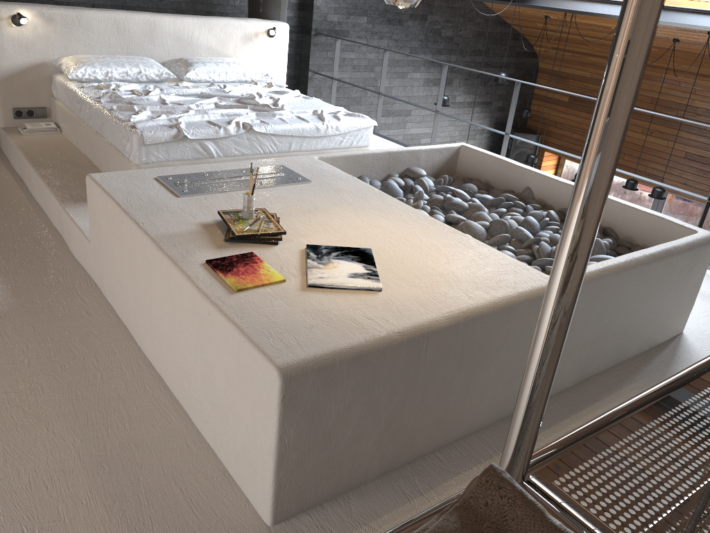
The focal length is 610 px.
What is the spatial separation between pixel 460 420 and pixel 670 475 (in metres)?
1.83

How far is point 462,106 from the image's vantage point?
9.75 m

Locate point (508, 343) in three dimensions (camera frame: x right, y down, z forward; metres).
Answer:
(0.57, 0.29, 2.30)

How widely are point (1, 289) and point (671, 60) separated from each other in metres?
8.30

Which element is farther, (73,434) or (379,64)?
(379,64)

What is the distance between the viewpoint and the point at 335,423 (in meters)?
1.87

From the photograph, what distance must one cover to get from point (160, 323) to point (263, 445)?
2.64 feet

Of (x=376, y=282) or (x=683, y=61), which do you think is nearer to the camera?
(x=376, y=282)

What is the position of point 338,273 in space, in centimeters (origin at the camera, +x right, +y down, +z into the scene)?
(-6, 3, 221)

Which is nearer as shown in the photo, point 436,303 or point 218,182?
point 436,303

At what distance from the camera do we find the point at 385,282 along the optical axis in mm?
2219

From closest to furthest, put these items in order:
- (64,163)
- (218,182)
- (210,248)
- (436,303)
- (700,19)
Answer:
(436,303) < (210,248) < (218,182) < (64,163) < (700,19)

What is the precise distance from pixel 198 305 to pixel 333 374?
0.55m

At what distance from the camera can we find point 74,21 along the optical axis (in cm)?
488

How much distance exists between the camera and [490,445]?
2356 millimetres

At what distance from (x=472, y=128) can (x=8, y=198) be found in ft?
24.8

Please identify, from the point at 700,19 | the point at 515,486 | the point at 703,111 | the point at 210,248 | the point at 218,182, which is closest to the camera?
the point at 515,486

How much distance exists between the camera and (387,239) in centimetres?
260

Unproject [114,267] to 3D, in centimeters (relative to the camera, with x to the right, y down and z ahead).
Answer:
(-110, 1, 281)

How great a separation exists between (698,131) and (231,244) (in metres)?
8.36

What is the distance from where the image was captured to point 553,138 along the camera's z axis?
10484 mm

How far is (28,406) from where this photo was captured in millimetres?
2279

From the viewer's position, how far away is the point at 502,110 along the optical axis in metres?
10.3
